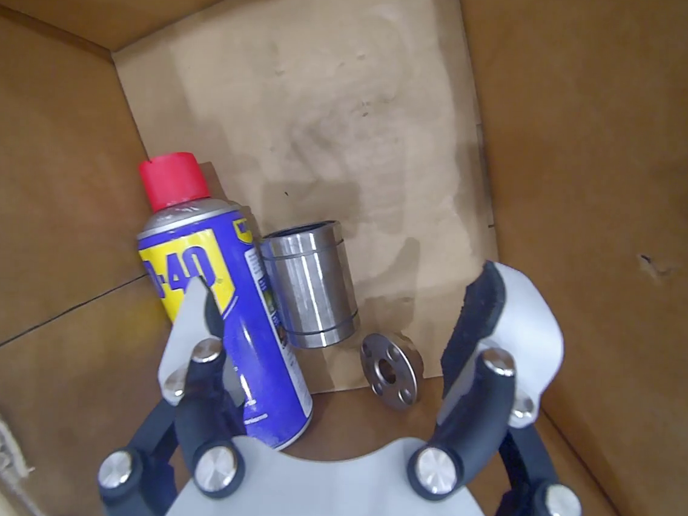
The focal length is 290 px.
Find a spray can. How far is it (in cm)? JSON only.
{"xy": [227, 300], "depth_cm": 16.3}
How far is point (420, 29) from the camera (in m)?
0.155
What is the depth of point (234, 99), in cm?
18.0
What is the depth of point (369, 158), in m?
0.184
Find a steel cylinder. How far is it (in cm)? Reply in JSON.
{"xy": [309, 283], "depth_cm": 16.3}
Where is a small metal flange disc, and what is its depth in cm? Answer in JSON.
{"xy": [390, 370], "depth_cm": 21.0}
